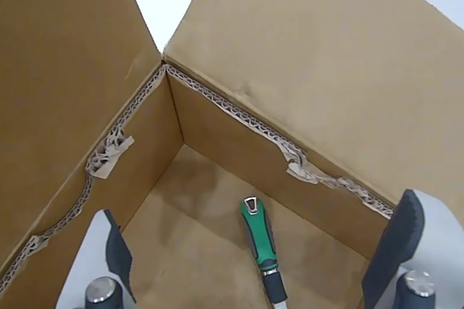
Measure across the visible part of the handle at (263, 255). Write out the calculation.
Actual size ≈ 12.1 cm
Edges: (250, 197), (275, 303)
Size in pixels = √((275 - 250)² + (303 - 197)²) = 109 px
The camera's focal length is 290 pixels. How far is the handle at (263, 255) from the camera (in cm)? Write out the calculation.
Depth = focal length · actual size / size in pixels = 290 · 12.1 / 109 = 32.2 cm
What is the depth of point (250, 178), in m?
0.334
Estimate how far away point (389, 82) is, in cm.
20.2
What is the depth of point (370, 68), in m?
0.201
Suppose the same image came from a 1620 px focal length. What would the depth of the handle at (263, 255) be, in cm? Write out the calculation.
Depth = focal length · actual size / size in pixels = 1620 · 12.1 / 109 = 179.8 cm
